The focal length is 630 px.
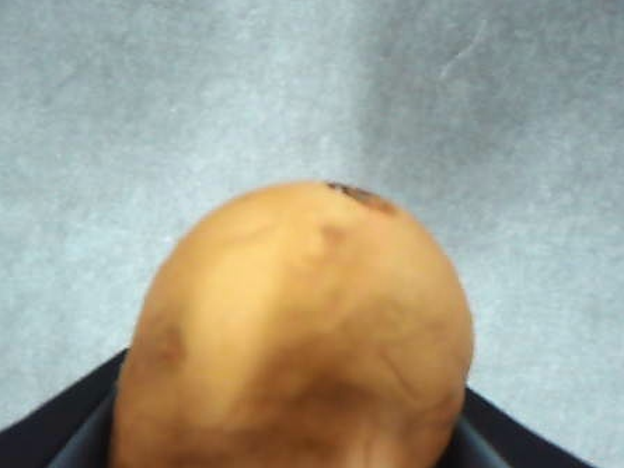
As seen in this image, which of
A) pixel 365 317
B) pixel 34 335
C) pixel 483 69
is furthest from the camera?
pixel 34 335

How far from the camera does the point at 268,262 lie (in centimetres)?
8.3

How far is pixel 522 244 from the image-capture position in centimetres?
23.9

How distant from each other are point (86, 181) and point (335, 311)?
0.622 ft

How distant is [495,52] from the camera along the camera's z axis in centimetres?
22.7

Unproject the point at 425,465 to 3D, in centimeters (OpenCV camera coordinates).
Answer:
(1.6, 3.3, 9.2)

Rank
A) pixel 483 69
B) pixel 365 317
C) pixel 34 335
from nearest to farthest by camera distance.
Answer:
pixel 365 317, pixel 483 69, pixel 34 335

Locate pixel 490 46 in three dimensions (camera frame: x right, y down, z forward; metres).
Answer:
(0.062, -0.066, 0.227)

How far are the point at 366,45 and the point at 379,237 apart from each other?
0.157 metres

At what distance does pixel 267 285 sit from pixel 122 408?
33 millimetres

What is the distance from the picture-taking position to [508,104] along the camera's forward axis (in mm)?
230

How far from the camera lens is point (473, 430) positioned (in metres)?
0.098

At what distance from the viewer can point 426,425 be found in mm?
89

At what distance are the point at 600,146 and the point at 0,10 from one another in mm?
225

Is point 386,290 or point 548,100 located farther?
point 548,100

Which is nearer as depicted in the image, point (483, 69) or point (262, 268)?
point (262, 268)

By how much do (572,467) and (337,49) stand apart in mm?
174

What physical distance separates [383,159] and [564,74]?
6.8cm

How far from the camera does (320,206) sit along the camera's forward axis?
0.293 ft

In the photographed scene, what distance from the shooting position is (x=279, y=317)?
8.0 cm

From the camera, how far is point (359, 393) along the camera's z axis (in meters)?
0.082

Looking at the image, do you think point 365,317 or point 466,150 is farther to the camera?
point 466,150

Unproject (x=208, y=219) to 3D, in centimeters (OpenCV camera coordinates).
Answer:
(-1.6, -0.2, 9.6)
